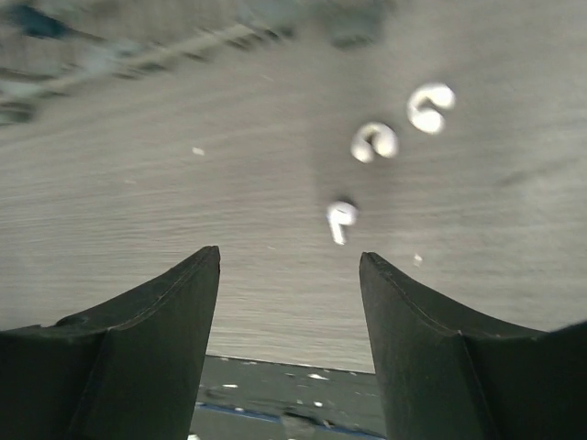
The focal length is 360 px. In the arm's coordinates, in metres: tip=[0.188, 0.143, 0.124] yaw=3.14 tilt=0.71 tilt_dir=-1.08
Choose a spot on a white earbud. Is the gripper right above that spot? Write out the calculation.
White earbud: pixel (341, 214)
Where the gripper would land: (350, 208)
Gap right in the image ≈ -0.005 m
Gap up in the image ≈ -0.004 m
Image right, in the arm's axes = (cos(yaw), sin(yaw)) = (cos(3.14), sin(3.14)) = (-1.000, 0.002)
Image up, in the arm's axes = (-sin(yaw), cos(yaw)) = (-0.002, -1.000)
Move = gap right * image right + gap up * image up = -0.005 * (-1.000, 0.002) + (-0.004) * (-0.002, -1.000) = (0.005, 0.004) m
New position = tip + move = (0.188, 0.143) + (0.005, 0.004) = (0.193, 0.147) m
Distance to move = sqrt(0.005^2 + 0.004^2) = 0.006 m
Lined up (within 0.02 m)? 0.006 < 0.02, so yes
